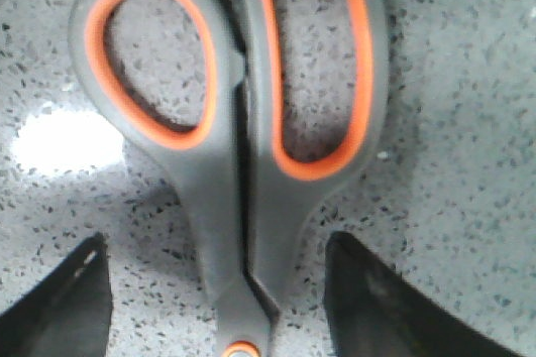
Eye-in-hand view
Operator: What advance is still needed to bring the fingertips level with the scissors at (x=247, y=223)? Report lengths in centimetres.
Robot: Still 1.8 centimetres.
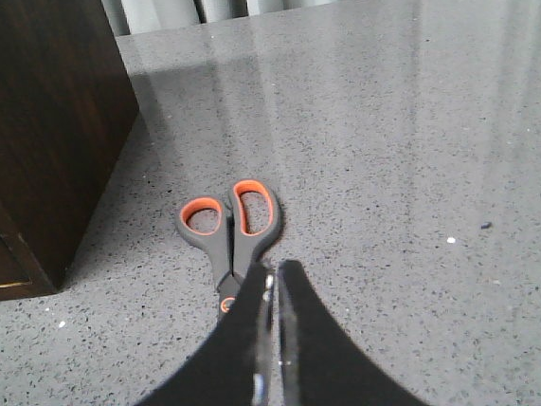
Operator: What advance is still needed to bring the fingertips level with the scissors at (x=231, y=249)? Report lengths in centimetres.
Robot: Still 17.8 centimetres.
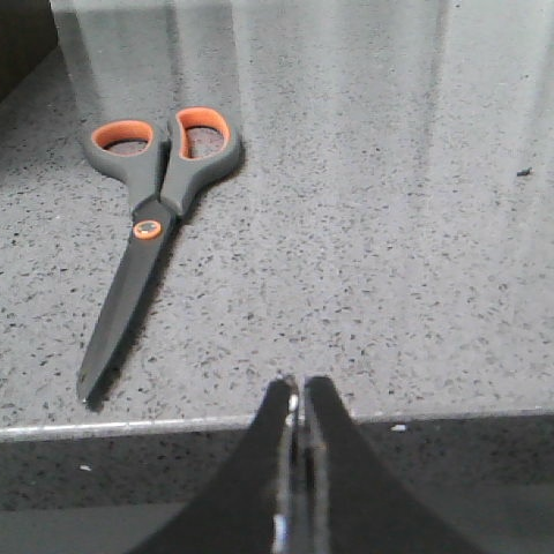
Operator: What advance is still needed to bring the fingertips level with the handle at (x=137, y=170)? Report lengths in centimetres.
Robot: Still 16.3 centimetres.
